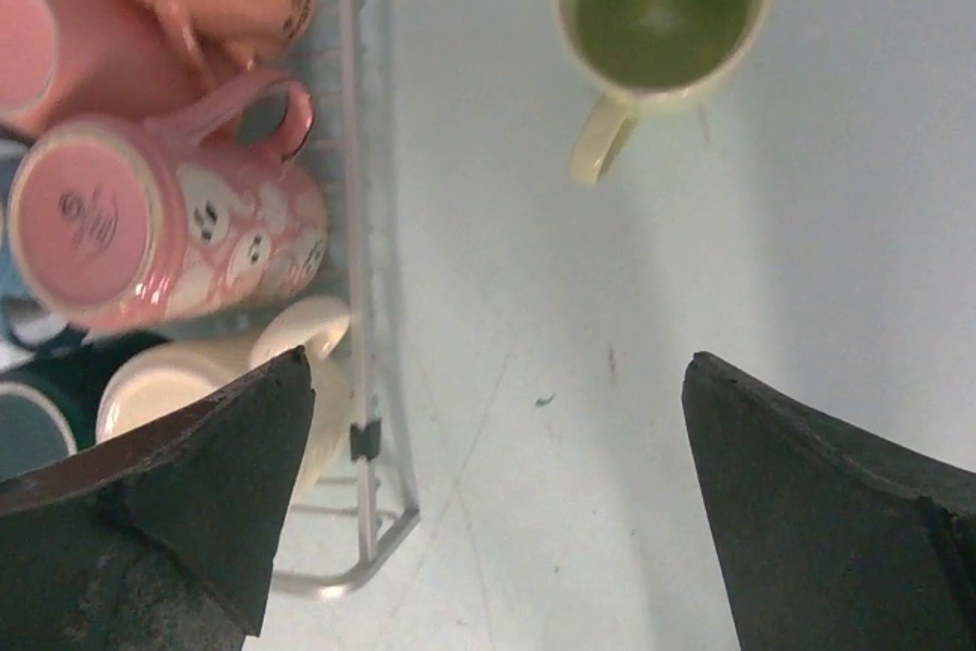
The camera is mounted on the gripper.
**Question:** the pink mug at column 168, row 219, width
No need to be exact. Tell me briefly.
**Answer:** The real width of the pink mug at column 168, row 219 is roughly 8 centimetres.

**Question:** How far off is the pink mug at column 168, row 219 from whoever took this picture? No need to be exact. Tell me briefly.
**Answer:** The pink mug at column 168, row 219 has a depth from the camera of 25 centimetres.

